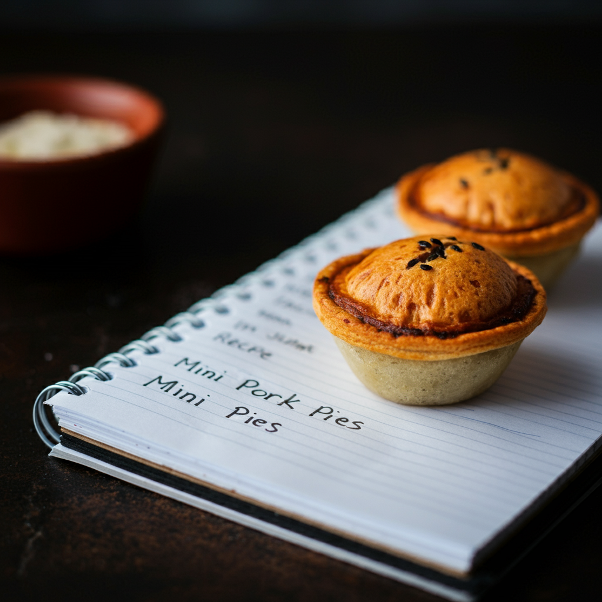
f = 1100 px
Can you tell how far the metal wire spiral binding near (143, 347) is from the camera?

0.337 m

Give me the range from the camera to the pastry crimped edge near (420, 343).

0.300 m

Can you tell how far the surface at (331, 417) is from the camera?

0.312 m

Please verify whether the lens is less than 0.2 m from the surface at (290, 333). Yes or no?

no

